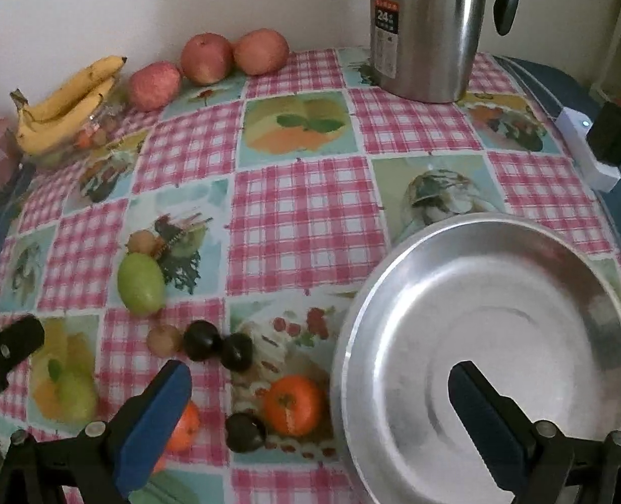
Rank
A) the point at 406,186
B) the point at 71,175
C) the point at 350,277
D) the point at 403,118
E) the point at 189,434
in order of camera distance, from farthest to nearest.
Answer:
the point at 71,175 > the point at 403,118 > the point at 406,186 > the point at 350,277 > the point at 189,434

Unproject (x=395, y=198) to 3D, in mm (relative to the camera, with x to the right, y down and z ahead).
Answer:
(70, -45, 247)

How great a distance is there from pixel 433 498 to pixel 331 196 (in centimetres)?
23.9

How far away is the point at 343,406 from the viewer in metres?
0.149

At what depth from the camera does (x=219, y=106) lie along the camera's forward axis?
34.1 cm

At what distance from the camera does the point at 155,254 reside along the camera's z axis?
250 mm

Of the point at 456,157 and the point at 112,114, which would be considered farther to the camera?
the point at 112,114

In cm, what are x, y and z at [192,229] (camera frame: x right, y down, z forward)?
(-10.3, -2.1, 25.7)

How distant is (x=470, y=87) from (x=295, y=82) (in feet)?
0.746

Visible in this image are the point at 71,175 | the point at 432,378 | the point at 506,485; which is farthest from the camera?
the point at 71,175

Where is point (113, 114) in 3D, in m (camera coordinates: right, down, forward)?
(-0.278, -0.201, 0.343)

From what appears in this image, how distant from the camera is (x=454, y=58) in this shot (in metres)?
0.258

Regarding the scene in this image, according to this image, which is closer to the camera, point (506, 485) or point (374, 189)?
point (506, 485)

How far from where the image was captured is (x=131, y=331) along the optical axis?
21.8cm

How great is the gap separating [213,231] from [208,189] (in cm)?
5.0

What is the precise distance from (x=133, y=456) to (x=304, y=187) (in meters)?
0.235

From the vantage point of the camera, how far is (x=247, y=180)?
0.904ft

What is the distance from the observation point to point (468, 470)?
144 millimetres

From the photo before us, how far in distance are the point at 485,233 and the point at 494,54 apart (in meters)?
0.409

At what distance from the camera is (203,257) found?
242mm

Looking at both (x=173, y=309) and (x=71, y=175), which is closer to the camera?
(x=173, y=309)

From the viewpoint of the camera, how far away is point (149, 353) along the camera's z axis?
20.8 cm

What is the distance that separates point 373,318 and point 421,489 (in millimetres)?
118
